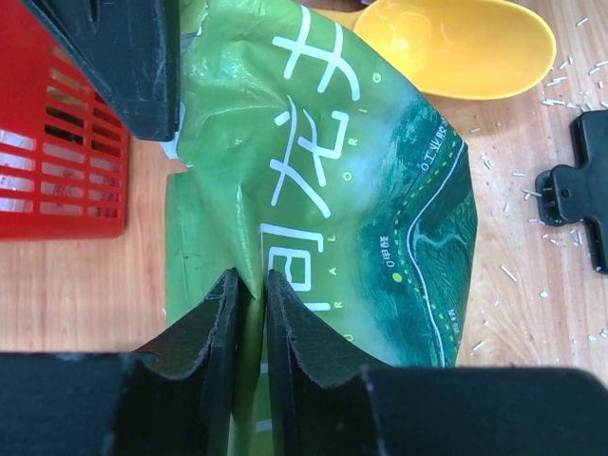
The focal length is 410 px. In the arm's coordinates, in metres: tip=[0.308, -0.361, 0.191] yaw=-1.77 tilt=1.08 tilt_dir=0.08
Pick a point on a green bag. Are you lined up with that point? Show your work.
Green bag: pixel (323, 192)
Spot straight below the gripper: (360, 282)
Error right in the image ≈ 0.021 m, after correcting for the viewing angle (in raw pixels, the point is left of the landing spot)
Error up in the image ≈ 0.034 m
Image right, in the arm's axes = (cos(yaw), sin(yaw)) = (cos(-1.77), sin(-1.77)) = (-0.198, -0.980)
Image up, in the arm's axes = (-sin(yaw), cos(yaw)) = (0.980, -0.198)
Move = error right × image right + error up × image up = 0.021 × (-0.198, -0.980) + 0.034 × (0.980, -0.198) = (0.029, -0.027) m
New position = tip + move = (0.308, -0.361) + (0.029, -0.027) = (0.337, -0.388) m
Distance to move = √(0.029² + (-0.027)²) = 0.040 m
Lined up (within 0.02 m)? 0.040 ≥ 0.02, so no
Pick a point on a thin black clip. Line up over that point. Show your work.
Thin black clip: pixel (582, 192)
Spot straight below the gripper: (360, 282)
Error right in the image ≈ 0.137 m
Error up in the image ≈ 0.054 m
Image right, in the arm's axes = (cos(yaw), sin(yaw)) = (cos(-1.77), sin(-1.77)) = (-0.198, -0.980)
Image up, in the arm's axes = (-sin(yaw), cos(yaw)) = (0.980, -0.198)
Move = error right × image right + error up × image up = 0.137 × (-0.198, -0.980) + 0.054 × (0.980, -0.198) = (0.026, -0.145) m
New position = tip + move = (0.308, -0.361) + (0.026, -0.145) = (0.334, -0.506) m
Distance to move = √(0.026² + (-0.145)²) = 0.147 m
Lined up before moving (within 0.02 m)? 0.147 ≥ 0.02, so no
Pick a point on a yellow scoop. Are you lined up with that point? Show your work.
Yellow scoop: pixel (471, 47)
Spot straight below the gripper: (360, 282)
Error right in the image ≈ 0.081 m
Error up in the image ≈ 0.145 m
Image right, in the arm's axes = (cos(yaw), sin(yaw)) = (cos(-1.77), sin(-1.77)) = (-0.198, -0.980)
Image up, in the arm's axes = (-sin(yaw), cos(yaw)) = (0.980, -0.198)
Move = error right × image right + error up × image up = 0.081 × (-0.198, -0.980) + 0.145 × (0.980, -0.198) = (0.126, -0.108) m
New position = tip + move = (0.308, -0.361) + (0.126, -0.108) = (0.434, -0.469) m
Distance to move = √(0.126² + (-0.108)²) = 0.166 m
Lined up (within 0.02 m)? 0.166 ≥ 0.02, so no
